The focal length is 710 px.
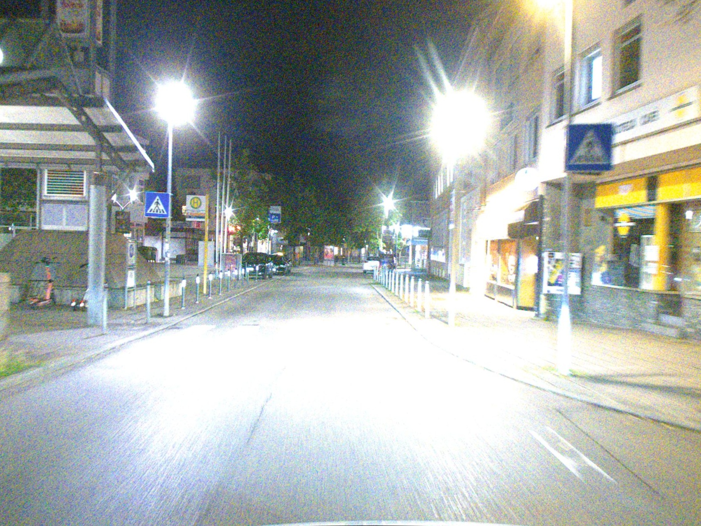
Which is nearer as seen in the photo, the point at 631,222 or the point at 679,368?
the point at 679,368

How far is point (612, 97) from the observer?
1446cm

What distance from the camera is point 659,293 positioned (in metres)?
14.4

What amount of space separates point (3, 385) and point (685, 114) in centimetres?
1058

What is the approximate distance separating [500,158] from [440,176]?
2900 centimetres

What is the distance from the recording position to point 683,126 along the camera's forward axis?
461 inches

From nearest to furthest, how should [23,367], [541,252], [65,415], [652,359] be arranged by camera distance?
[65,415] → [23,367] → [652,359] → [541,252]

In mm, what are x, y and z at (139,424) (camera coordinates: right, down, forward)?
(-1960, 1422, 6607)

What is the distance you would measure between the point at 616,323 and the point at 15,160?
1441 centimetres

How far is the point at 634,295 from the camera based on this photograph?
15.6m

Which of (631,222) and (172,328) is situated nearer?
(172,328)

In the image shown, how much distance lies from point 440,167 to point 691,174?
139 ft

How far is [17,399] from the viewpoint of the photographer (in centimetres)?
753

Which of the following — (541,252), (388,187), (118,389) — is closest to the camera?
(118,389)

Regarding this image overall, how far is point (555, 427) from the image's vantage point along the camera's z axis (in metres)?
6.51

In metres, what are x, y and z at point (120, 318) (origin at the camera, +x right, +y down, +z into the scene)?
(-5.52, 1.27, 17.14)

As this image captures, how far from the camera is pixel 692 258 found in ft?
47.2

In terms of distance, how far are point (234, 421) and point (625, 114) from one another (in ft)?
34.5

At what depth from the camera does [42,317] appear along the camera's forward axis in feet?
55.7

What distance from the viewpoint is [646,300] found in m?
15.0

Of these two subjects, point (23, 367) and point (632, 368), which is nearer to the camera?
point (23, 367)

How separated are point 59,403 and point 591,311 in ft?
44.8

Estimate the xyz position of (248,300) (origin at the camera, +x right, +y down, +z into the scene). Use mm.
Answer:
(-3568, 1248, 24835)
